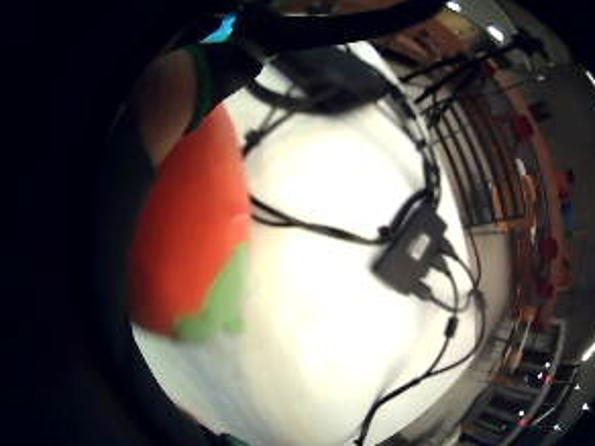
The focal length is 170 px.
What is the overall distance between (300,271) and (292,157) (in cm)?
9.2

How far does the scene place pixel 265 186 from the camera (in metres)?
0.13

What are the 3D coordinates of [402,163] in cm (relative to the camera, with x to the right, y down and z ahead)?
(10.6, -6.5, 14.4)

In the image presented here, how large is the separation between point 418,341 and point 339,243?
0.15 m

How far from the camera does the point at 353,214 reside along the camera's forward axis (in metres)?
0.13

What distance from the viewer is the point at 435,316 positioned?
122 millimetres

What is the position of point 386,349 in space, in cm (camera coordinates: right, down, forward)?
(7.6, 12.7, 11.6)

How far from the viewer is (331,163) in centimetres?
13.7

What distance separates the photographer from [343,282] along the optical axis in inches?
4.92

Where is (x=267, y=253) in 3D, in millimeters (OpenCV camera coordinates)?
(-23, 22, 124)

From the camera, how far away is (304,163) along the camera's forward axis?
13.6cm

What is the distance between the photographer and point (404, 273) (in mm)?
114

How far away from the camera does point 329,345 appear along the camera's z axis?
116 millimetres

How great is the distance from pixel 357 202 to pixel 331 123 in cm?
8.4

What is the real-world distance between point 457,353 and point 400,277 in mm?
214

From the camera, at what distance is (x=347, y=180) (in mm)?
137

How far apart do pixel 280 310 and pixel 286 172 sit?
10.8 cm

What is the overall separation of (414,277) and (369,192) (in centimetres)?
8.7
